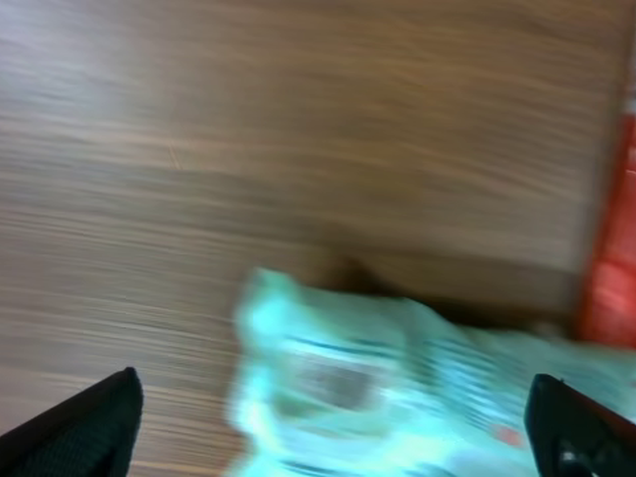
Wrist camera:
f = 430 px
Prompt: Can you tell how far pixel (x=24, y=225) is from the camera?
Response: 15.4 cm.

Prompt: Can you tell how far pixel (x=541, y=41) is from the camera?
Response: 12.6 cm.

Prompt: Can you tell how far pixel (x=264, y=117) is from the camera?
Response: 13.8 cm.

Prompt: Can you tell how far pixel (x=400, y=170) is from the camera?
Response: 13.8 cm.

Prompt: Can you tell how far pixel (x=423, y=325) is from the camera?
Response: 14.4 cm.

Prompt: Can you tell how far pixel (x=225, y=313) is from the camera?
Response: 15.5 cm.

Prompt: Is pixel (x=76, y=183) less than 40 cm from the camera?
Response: Yes.

